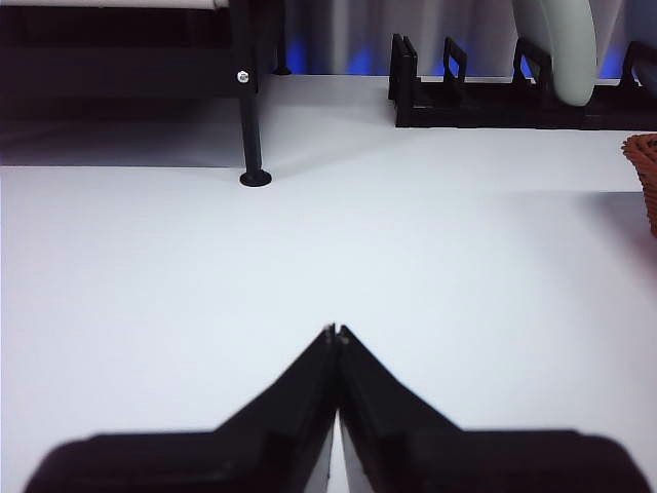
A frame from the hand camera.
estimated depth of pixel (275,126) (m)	0.53
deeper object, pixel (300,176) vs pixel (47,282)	pixel (300,176)
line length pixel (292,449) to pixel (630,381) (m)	0.24
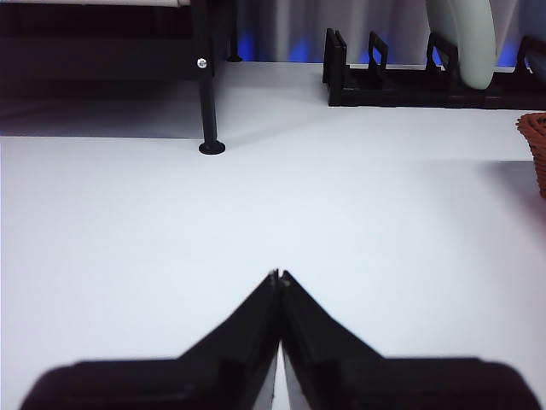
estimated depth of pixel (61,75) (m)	0.35
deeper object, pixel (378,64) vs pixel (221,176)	pixel (378,64)
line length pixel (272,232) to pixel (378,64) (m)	0.41
